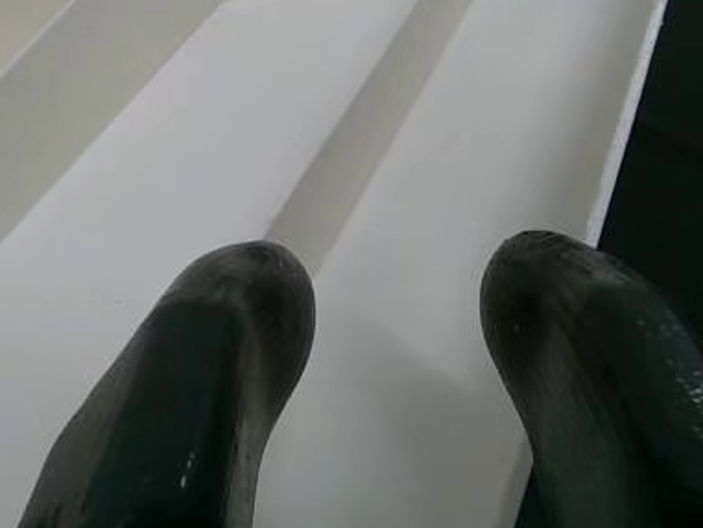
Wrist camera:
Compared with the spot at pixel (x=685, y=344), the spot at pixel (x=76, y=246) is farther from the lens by 4 inches.
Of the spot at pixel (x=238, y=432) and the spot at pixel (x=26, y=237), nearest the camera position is the spot at pixel (x=238, y=432).
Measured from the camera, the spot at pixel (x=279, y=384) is 3 inches away.
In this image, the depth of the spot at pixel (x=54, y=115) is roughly 7 inches.
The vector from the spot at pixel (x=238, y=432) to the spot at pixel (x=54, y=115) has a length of 5 inches.
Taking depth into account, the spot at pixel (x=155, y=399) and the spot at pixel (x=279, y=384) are 1 inch apart.
